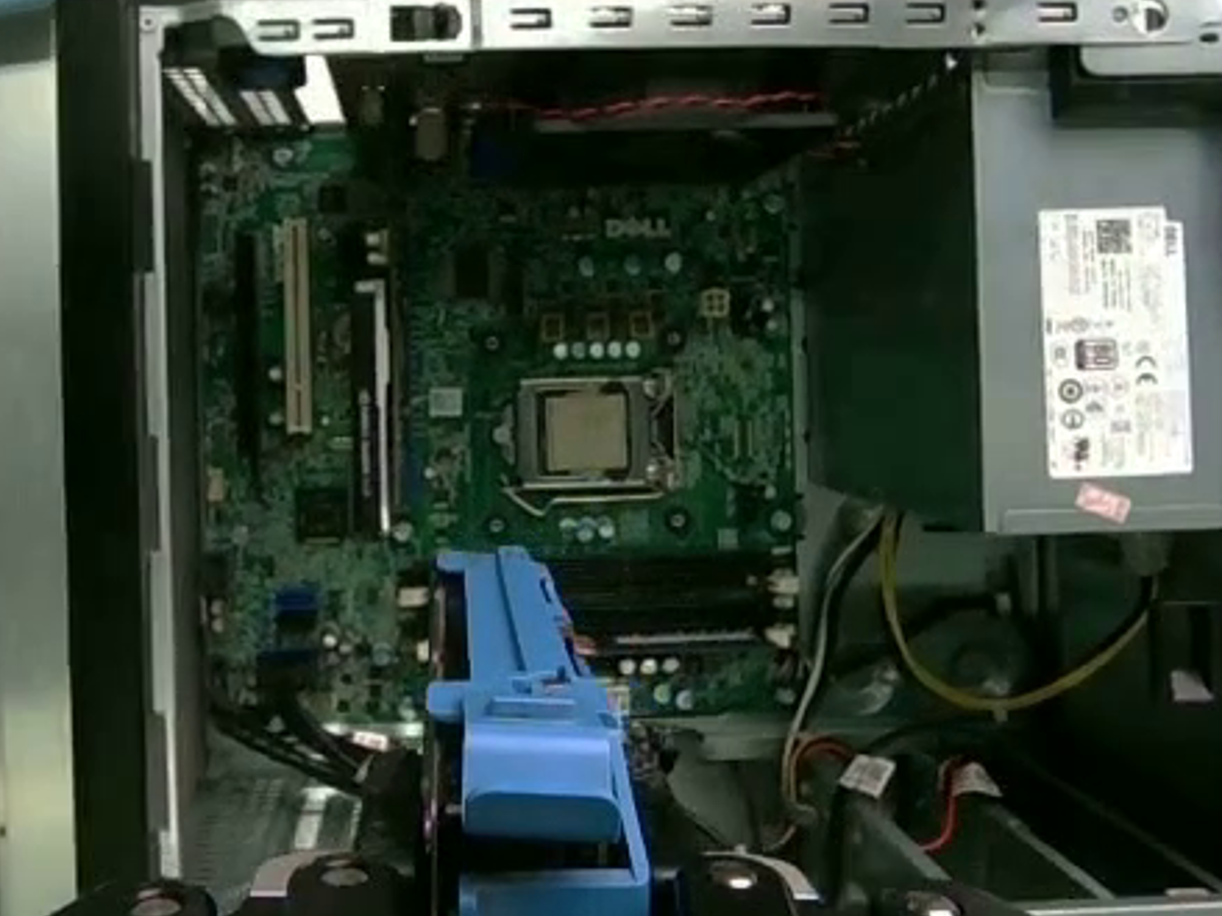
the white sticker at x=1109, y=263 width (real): 0.04 m
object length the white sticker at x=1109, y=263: 0.08 m
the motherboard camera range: 0.45 m
